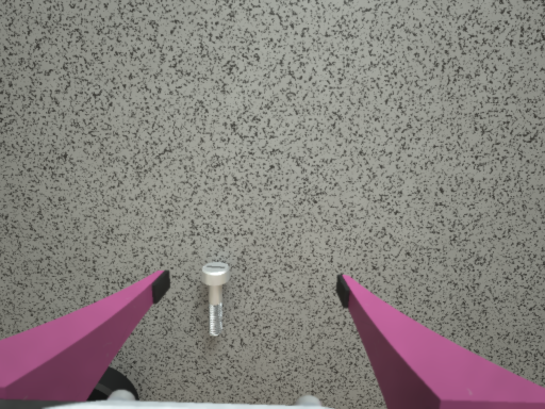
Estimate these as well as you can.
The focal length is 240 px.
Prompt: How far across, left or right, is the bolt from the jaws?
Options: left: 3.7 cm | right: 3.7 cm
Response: left: 3.7 cm

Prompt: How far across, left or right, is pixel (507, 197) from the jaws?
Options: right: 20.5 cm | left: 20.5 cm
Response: right: 20.5 cm

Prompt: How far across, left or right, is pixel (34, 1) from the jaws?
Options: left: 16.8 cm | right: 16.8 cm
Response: left: 16.8 cm

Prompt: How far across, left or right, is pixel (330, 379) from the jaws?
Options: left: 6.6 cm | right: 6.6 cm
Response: right: 6.6 cm

